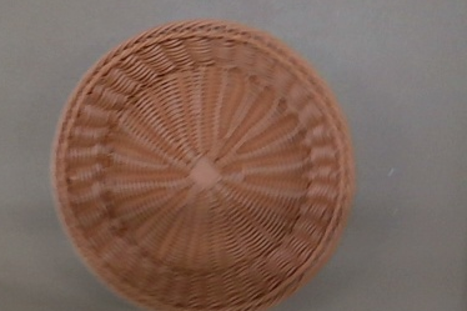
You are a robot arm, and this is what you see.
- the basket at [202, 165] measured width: 29.0 cm.
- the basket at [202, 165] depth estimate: 51.2 cm.
